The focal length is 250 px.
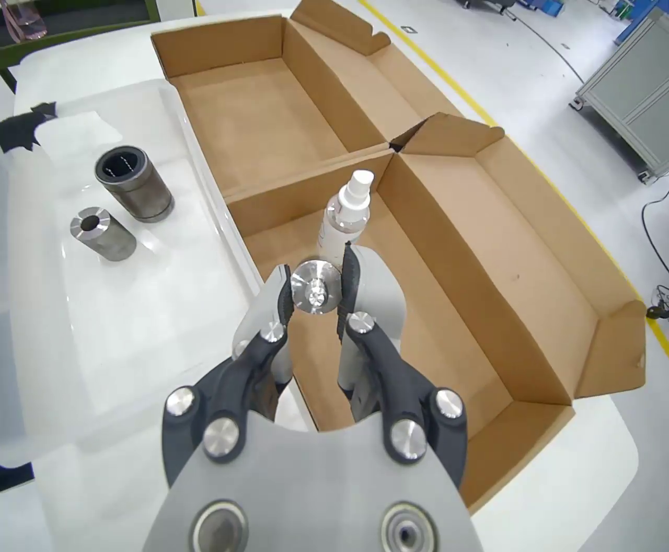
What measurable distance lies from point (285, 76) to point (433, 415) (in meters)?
0.52

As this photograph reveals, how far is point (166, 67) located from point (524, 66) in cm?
268.7

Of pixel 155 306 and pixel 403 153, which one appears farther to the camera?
pixel 403 153

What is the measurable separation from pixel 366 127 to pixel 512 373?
0.34 meters

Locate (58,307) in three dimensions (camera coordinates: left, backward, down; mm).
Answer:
(275, -234, 39)

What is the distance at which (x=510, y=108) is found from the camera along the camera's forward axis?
5.006 ft

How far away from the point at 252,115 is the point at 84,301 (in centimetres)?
32.5

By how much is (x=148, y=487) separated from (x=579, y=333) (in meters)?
0.48

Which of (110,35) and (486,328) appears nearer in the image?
(486,328)

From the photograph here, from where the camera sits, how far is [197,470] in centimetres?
5.1

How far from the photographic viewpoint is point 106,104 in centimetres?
23.3

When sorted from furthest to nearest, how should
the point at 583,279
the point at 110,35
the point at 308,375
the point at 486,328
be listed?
the point at 110,35 → the point at 583,279 → the point at 486,328 → the point at 308,375

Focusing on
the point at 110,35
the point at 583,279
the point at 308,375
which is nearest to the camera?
the point at 308,375

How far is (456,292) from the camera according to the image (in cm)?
29.5

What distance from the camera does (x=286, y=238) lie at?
0.30 metres

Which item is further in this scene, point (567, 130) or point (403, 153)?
point (567, 130)

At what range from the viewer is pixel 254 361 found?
3.05 inches

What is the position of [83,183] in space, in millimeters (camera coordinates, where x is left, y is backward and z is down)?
(306, -289, -106)

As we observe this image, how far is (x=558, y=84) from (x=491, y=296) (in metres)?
2.77

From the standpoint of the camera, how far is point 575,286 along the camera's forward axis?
337 mm

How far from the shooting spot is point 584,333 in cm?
29.0

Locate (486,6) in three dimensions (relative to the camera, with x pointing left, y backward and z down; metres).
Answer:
(-1.603, -2.263, -2.694)

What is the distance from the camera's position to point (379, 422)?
0.203 ft
